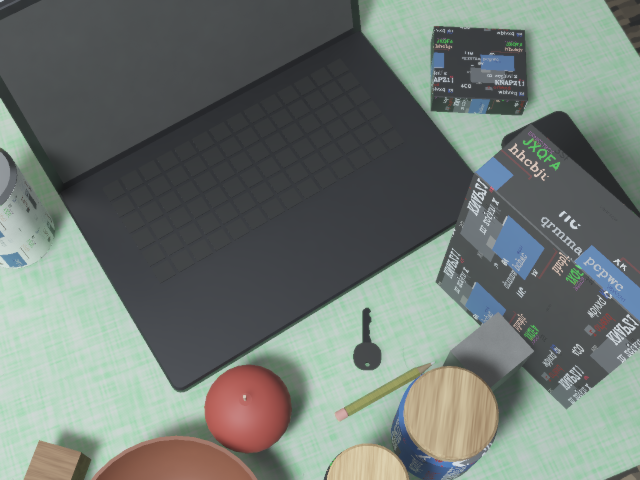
What's the range from the camera to the pencil at pixel x=381, y=392? Answer in a sentence. The pencil at pixel x=381, y=392 lies at roughly 76.5 cm from the camera.
Report the depth value at the box at pixel x=478, y=71. Answer in a sentence. From the lens, the box at pixel x=478, y=71 is about 86.5 cm away.
Check if the jar at pixel x=444, y=423 is closer to camera than the spot at pixel x=345, y=73. Write 1 for yes and 0 for no. 1
What's the camera's distance to the spot at pixel x=475, y=238? Answer in a sentence. The scene depth at the spot at pixel x=475, y=238 is 68.1 cm.
